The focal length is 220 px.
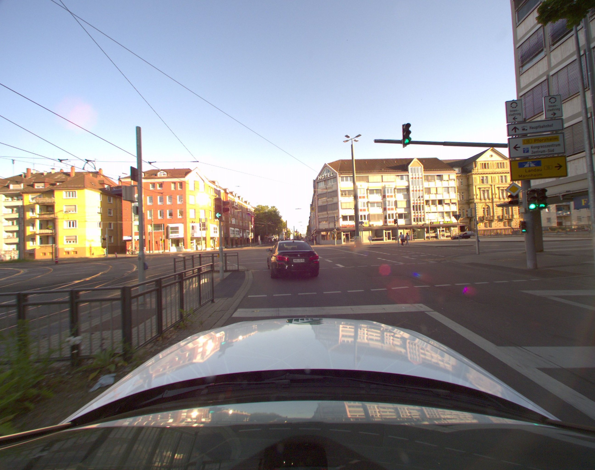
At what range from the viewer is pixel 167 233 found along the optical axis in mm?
51095

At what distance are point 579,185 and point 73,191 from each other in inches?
2924

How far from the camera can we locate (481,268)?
9.60 metres

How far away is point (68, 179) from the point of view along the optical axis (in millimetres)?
52776

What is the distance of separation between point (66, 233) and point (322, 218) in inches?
2230

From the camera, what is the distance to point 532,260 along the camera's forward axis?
34.9 ft

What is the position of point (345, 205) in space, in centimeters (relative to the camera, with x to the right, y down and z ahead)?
(1031, -649, 5222)

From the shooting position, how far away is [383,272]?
9399mm

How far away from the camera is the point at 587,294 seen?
535cm

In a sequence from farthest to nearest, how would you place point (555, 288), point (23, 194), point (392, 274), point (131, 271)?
point (23, 194) > point (131, 271) > point (392, 274) > point (555, 288)

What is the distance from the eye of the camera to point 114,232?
56595 mm

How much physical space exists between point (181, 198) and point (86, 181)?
65.2ft

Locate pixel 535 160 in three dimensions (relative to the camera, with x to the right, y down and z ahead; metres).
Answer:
(9.36, -2.87, 8.92)

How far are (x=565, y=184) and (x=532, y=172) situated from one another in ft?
18.6

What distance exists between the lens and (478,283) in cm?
677

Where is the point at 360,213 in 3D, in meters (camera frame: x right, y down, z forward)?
(13.75, -4.78, 52.07)

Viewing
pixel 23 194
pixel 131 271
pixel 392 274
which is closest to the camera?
pixel 392 274

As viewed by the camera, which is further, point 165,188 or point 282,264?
point 165,188

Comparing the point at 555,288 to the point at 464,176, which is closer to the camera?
the point at 555,288

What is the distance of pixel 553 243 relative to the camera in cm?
2111

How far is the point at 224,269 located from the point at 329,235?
45188 millimetres

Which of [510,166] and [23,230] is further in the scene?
[23,230]

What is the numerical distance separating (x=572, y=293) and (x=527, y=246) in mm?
11238
